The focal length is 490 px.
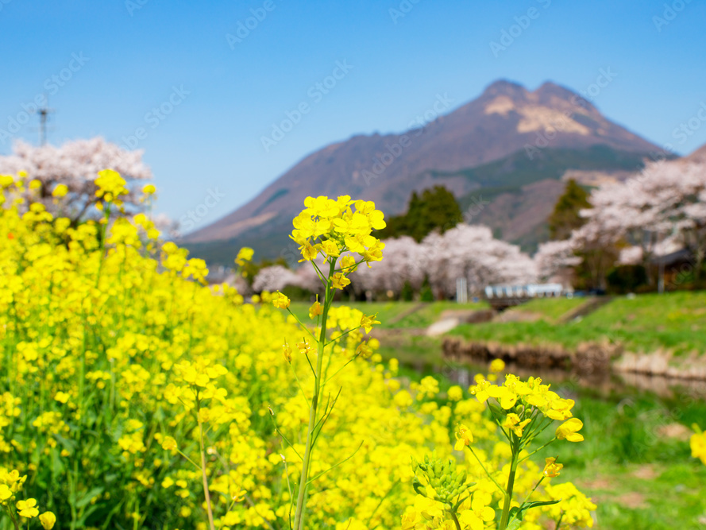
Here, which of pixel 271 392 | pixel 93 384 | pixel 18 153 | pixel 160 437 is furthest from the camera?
pixel 18 153

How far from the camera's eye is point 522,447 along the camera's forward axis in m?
0.90

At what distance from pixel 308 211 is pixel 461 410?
6.81ft

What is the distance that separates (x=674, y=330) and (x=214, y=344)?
16417mm

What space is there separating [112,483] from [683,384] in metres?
12.0

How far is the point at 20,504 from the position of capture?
3.67ft

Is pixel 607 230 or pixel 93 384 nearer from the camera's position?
pixel 93 384

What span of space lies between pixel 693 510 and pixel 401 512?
371cm

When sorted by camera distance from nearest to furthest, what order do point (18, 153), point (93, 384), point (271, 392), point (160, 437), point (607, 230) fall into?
1. point (160, 437)
2. point (93, 384)
3. point (271, 392)
4. point (18, 153)
5. point (607, 230)

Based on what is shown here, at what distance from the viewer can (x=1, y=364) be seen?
254cm

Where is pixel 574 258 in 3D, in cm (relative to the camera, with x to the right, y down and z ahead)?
(1826, -52, 4045)

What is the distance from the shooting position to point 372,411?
2594 millimetres

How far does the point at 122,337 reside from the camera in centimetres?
271

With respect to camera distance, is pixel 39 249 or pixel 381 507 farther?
pixel 39 249

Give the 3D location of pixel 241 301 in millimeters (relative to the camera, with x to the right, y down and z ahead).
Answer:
(-958, 315, 4230)

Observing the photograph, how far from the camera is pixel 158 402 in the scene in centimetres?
247

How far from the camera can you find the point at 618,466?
18.8 feet

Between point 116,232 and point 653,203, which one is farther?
point 653,203

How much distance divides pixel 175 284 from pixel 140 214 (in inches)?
20.2

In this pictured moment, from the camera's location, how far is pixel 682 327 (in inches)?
647

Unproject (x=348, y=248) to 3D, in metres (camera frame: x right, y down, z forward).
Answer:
(-0.01, -0.03, 0.94)

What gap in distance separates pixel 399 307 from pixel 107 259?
100 ft

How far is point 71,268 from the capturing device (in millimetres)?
3446
